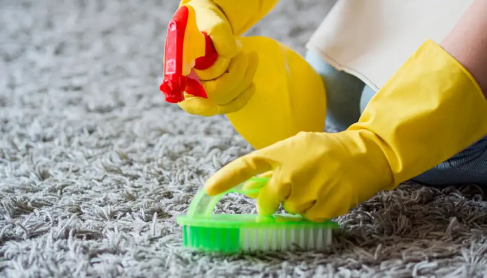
### Tell me the width of the spray bottle in the real world. A rough figure will do.
Best guess: 4 in.

### Could you estimate how far the red spray nozzle is from the camera? A rough figure will do.
35 in.

### Judging by the image, how wide do you think the green scrub brush is? A rough figure will do.
Close to 3 in.

